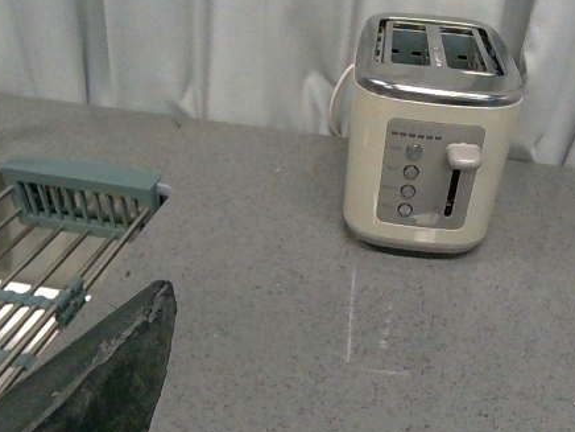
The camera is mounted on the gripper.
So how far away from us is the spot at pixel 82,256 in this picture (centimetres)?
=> about 65.0 centimetres
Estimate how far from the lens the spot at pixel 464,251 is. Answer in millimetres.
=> about 538 millimetres
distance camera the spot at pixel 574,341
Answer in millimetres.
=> about 437 millimetres
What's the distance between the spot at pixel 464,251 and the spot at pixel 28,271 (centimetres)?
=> about 48.9 centimetres
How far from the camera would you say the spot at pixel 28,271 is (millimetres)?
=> about 629 millimetres
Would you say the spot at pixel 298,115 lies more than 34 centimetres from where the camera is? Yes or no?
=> yes
